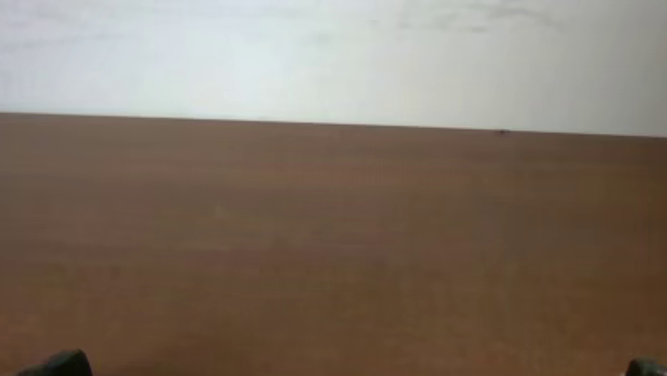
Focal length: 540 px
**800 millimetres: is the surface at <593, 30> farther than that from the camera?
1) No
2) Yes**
1)

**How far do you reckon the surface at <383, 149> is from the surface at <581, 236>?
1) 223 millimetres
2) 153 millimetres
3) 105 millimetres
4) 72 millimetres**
1)

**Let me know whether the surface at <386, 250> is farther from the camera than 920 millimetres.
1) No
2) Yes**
1)

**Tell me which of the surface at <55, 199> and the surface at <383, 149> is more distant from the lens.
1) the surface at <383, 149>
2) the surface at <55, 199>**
1)

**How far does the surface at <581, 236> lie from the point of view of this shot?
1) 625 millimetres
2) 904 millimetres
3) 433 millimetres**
3)

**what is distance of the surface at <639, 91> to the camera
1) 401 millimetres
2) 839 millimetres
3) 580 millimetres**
3)

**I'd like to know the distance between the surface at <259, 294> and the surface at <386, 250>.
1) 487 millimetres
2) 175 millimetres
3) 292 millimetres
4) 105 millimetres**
4)

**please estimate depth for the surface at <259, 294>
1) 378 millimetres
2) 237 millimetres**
1)

